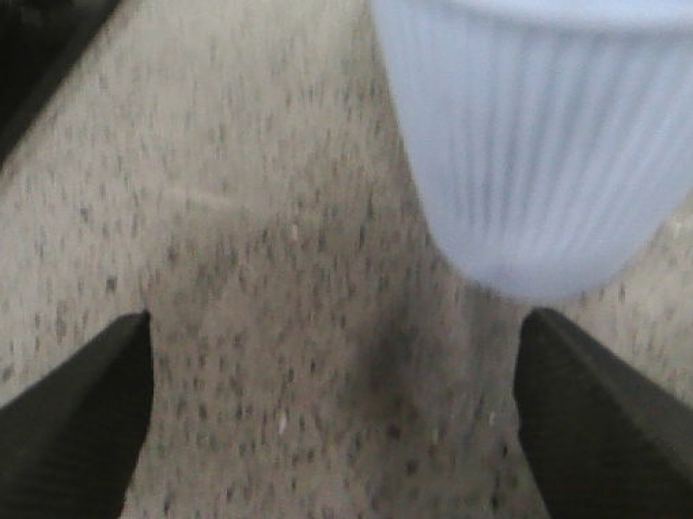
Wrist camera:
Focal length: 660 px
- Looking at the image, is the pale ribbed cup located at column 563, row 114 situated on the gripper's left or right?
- That's right.
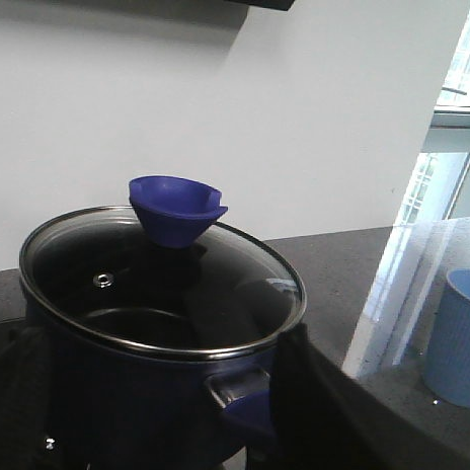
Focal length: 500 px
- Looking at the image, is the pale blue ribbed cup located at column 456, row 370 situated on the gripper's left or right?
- That's right.
